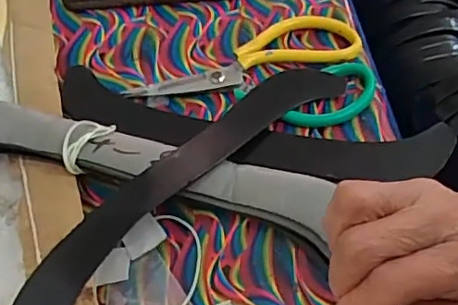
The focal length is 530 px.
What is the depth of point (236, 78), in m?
0.408
